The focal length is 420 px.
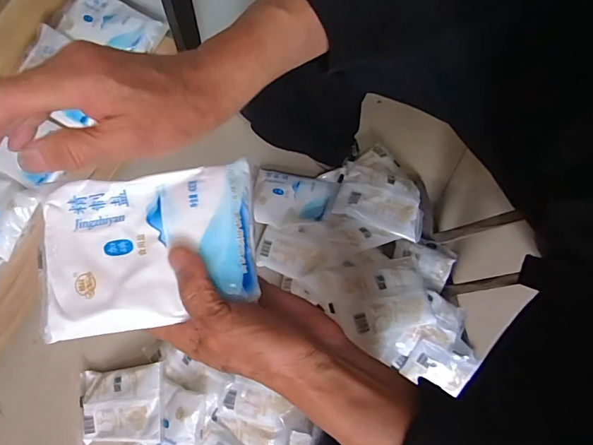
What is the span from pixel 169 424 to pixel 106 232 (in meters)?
0.457

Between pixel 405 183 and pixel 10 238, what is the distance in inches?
25.40

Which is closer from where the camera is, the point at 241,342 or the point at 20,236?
the point at 241,342

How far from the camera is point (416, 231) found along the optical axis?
2.425 ft

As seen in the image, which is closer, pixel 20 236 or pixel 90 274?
pixel 90 274

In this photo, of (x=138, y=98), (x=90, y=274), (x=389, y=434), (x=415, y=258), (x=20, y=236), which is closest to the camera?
(x=138, y=98)

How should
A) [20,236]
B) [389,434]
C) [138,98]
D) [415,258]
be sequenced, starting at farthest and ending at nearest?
[415,258], [20,236], [389,434], [138,98]

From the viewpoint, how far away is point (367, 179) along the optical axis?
0.754 m

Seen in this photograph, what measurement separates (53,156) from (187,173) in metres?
0.092

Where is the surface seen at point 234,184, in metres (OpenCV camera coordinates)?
(-0.044, -0.026, 0.293)

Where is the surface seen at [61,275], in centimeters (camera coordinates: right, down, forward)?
(-15.8, 3.6, 27.2)

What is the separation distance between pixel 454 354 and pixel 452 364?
0.015 meters

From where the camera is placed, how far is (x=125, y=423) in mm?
646

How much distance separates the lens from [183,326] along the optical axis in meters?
0.274

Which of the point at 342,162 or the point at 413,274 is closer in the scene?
the point at 413,274

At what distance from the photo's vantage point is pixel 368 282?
0.655 meters

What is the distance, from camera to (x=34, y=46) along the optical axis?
25.09 inches

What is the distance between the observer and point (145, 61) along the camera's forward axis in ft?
0.757

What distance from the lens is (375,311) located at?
63.6 centimetres

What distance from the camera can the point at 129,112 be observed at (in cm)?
21.8

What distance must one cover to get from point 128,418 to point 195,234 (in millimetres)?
513

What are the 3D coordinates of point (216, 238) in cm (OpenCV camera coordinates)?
(-5.4, 1.1, 28.3)

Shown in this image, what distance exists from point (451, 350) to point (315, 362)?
1.627 ft
